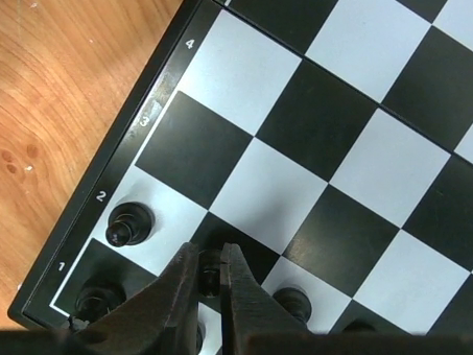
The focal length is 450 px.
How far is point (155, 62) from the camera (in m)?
0.159
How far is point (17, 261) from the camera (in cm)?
18.7
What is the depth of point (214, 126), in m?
0.161
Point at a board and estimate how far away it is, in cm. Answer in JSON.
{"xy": [395, 122], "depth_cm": 15.9}
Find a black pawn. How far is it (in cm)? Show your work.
Position in the image: (131, 219)
Edges: (109, 225), (152, 225)
Span in the image = 152 - 109 = 43 px
Real span ≈ 1.5 cm
Distance = focal length × real span / span in the image = 450 × 1.5 / 43 = 15.7 cm
